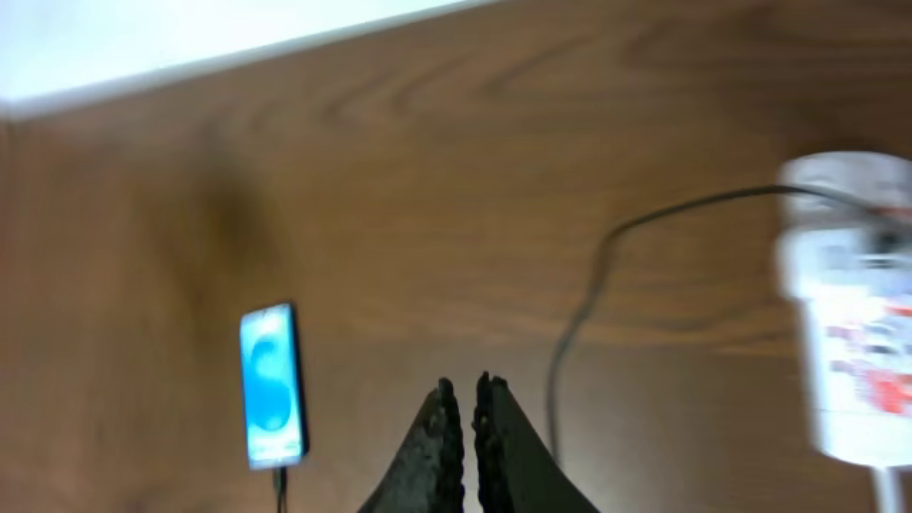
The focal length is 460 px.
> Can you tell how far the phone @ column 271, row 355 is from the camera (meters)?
It's about 0.494 meters away.
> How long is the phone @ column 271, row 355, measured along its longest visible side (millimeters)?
around 164 millimeters
